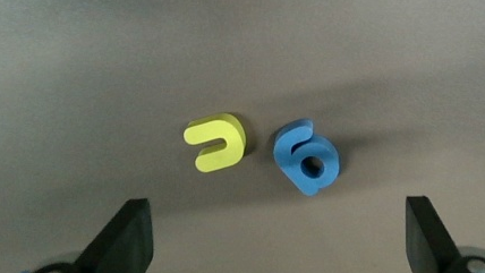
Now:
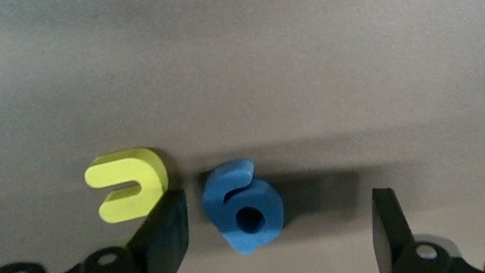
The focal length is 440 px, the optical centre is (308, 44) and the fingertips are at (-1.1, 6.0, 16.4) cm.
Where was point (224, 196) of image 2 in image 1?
[291, 148]
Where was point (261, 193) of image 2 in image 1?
[321, 146]
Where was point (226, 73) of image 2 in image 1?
[287, 49]
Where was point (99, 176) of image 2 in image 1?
[194, 135]
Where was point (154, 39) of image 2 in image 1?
[230, 26]
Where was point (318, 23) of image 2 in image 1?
[359, 5]
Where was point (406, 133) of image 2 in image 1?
[436, 91]
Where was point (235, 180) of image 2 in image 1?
[299, 135]
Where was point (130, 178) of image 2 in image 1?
[218, 136]
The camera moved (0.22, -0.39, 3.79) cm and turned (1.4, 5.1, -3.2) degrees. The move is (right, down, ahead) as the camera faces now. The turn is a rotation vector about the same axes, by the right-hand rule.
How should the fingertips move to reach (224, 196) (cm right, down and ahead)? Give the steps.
Same point in image 1: (291, 148)
Lens distortion: small
Without the rotation = (291, 148) rotated by (-1.4, -5.1, 3.2) degrees = (245, 158)
Shift in y = 158 - 196 = -38 px
Pixels from centre = 158 - 44 = 114 px
Depth = (focal length * move down - pixels from centre * move ahead) / shift = (440 * (-0.39) - 114 * 3.79) / (-38) = (-171.6 - 432.06) / (-38) = -603.66 / (-38) = 15.9 cm
Right of the camera = (x - centre x) * depth / focal length = (224 - 308) * 15.9 / 440 = -3.0 cm
Down from the camera = (y - centre y) * depth / focal length = (196 - 44) * 15.9 / 440 = 5.5 cm
From the fingertips = (right, down, depth) - fingertips = (-3.0, 5.5, 15.9) - (-1.1, 6.0, 16.4) = (-1.9, -0.5, -0.5) cm
Is that point where the fingertips would close? yes
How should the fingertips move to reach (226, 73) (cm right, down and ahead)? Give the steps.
Same point in image 1: (287, 49)
Lens distortion: small
Without the rotation = (287, 49) rotated by (-1.4, -5.1, 3.2) degrees = (247, 58)
Shift in x = 247 - 226 = 21 px
Pixels from centre = 247 - 308 = -61 px
Depth = (focal length * move right - pixels from centre * move ahead) / shift = (440 * 0.22 - (-61) * 3.79) / 21 = (96.8 - (-231.19)) / 21 = 327.99 / 21 = 15.6 cm
Right of the camera = (x - centre x) * depth / focal length = (226 - 308) * 15.6 / 440 = -2.9 cm
Down from the camera = (y - centre y) * depth / focal length = (73 - 44) * 15.6 / 440 = 1.0 cm
From the fingertips = (right, down, depth) - fingertips = (-2.9, 1.0, 15.6) - (-1.1, 6.0, 16.4) = (-1.8, -5.0, -0.8) cm
Is that point where the fingertips would close? no
